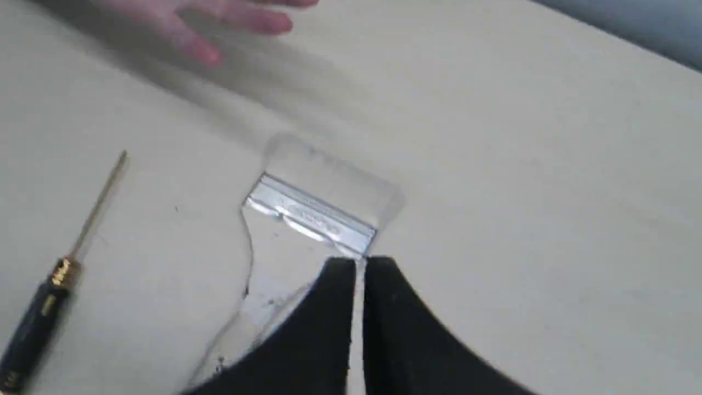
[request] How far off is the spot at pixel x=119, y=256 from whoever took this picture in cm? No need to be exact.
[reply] 34 centimetres
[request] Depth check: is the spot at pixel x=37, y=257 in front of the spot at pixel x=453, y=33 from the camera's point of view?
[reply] yes
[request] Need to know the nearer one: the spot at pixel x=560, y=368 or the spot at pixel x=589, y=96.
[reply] the spot at pixel x=560, y=368
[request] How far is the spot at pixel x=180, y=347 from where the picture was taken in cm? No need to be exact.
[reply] 32 centimetres
